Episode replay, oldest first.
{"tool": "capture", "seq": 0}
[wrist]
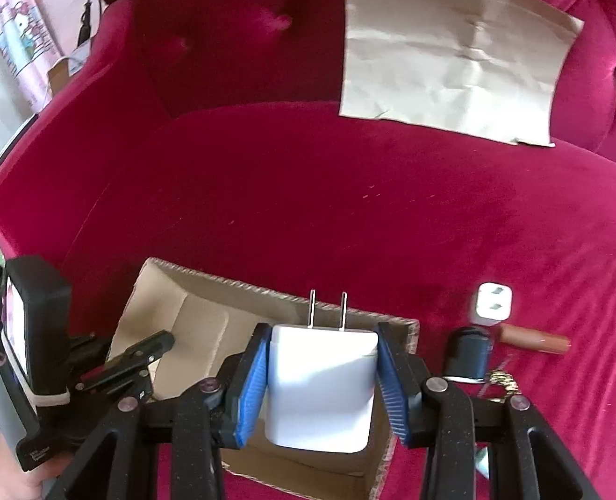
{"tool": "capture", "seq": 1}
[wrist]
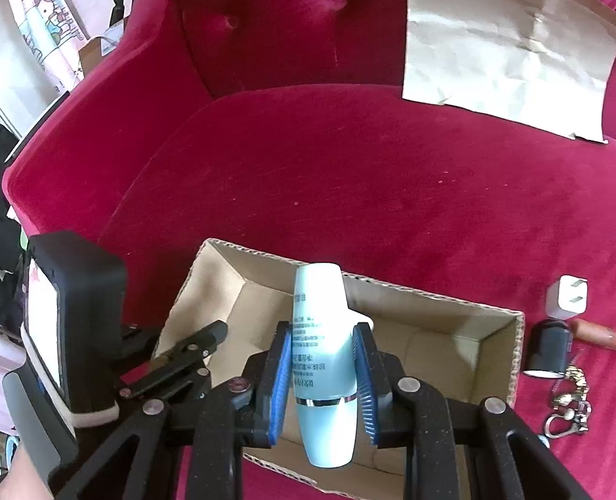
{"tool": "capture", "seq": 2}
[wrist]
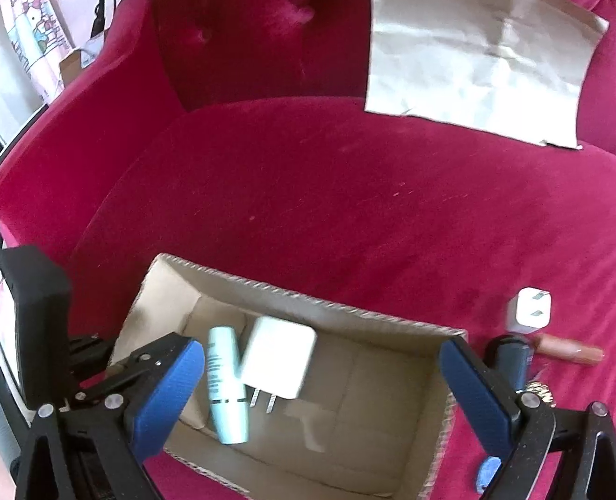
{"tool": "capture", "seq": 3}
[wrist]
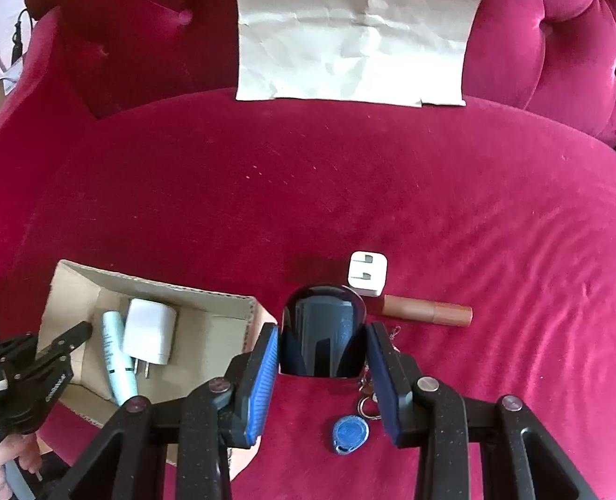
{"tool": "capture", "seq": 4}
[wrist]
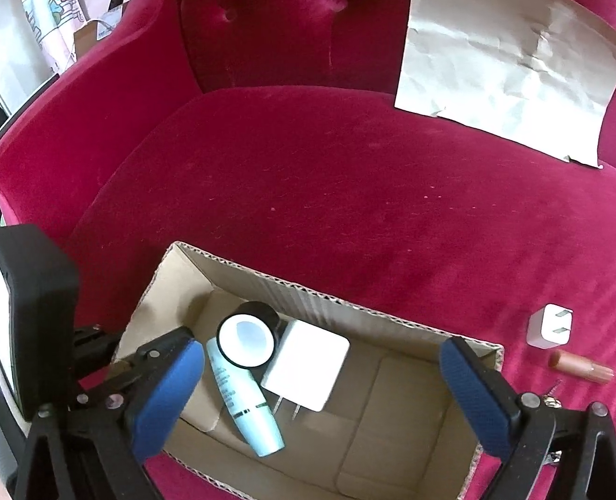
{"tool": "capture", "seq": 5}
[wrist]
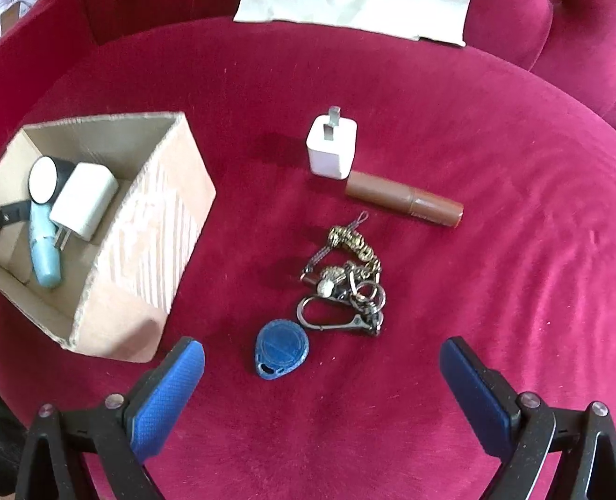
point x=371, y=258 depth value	158 millimetres
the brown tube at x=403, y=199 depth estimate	160 millimetres
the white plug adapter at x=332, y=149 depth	158 millimetres
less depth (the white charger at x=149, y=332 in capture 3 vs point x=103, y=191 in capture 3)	The white charger at x=149, y=332 in capture 3
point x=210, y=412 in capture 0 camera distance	64 millimetres
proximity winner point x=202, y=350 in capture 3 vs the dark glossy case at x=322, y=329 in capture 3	The dark glossy case at x=322, y=329 in capture 3
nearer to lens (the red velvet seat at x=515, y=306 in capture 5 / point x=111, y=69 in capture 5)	The red velvet seat at x=515, y=306 in capture 5
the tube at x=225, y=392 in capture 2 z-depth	172 millimetres
